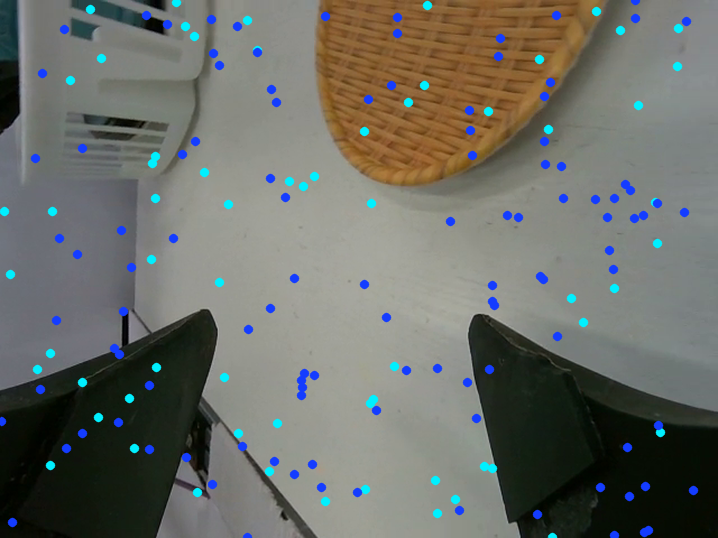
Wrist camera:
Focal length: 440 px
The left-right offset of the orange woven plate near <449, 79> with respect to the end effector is two inches to the right.
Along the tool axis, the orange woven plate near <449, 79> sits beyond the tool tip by five inches.
